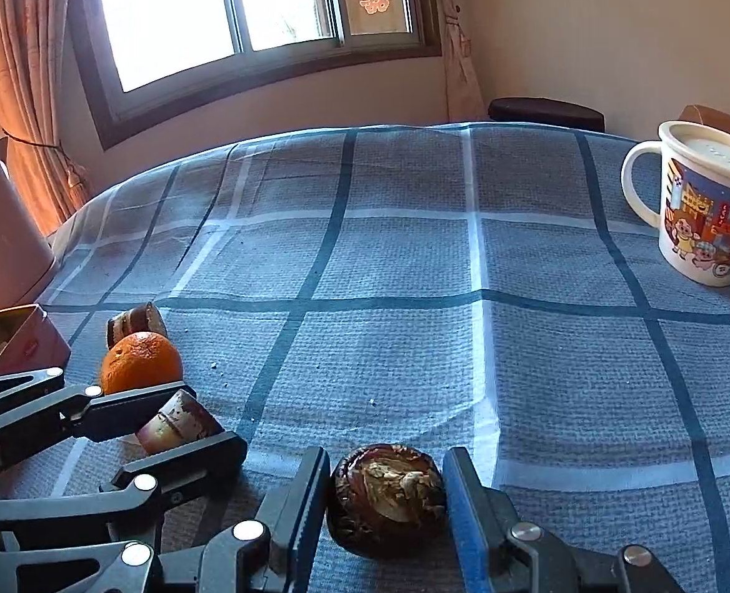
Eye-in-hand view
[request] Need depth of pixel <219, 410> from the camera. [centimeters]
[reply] That's 17.1 cm.
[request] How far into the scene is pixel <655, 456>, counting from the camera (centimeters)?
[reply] About 11.3 cm from the camera.
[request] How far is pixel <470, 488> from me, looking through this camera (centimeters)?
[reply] About 8.7 cm.
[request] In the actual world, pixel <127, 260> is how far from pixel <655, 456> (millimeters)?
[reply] Best guess: 437 mm.
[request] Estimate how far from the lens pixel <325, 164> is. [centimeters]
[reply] Estimated at 33.0 cm.
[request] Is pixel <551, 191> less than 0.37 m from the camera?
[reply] Yes
